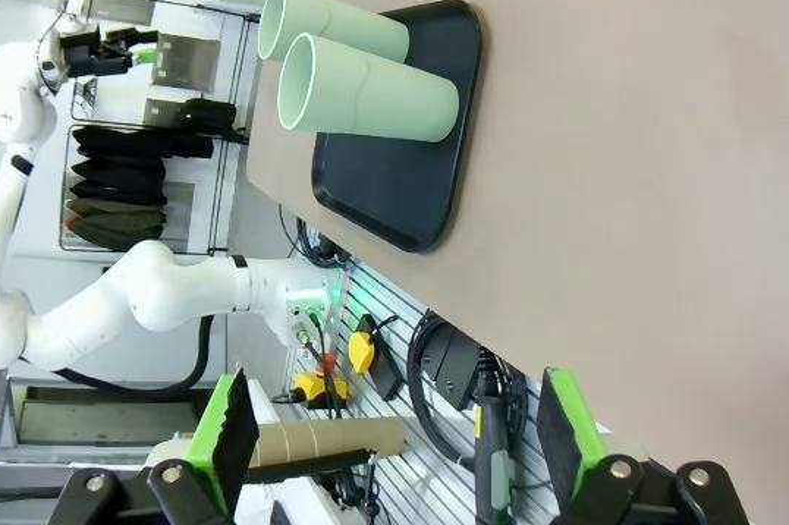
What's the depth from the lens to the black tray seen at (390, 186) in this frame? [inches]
24.1 inches
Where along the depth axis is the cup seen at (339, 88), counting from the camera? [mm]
432 millimeters
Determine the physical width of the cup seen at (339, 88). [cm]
7.4 centimeters
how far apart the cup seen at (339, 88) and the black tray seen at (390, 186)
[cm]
19.6 centimeters
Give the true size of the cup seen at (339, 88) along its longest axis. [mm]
173 millimeters
